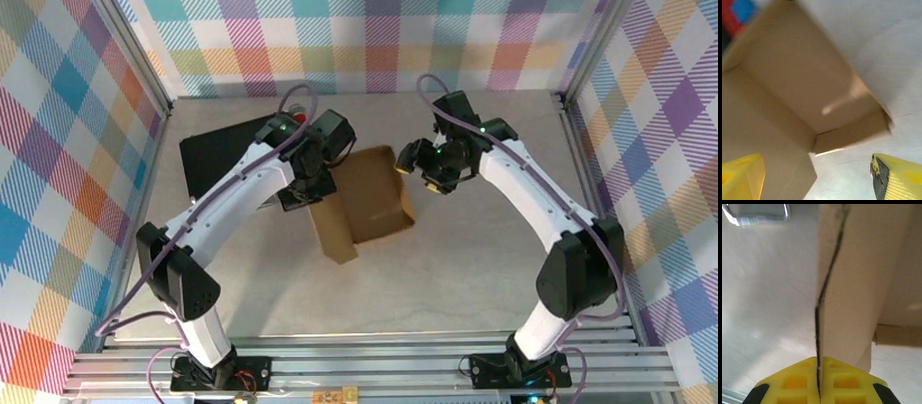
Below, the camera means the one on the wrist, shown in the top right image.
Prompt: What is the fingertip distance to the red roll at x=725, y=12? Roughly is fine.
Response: Straight-line range from the fingertips to the red roll at x=725, y=12: 14 inches.

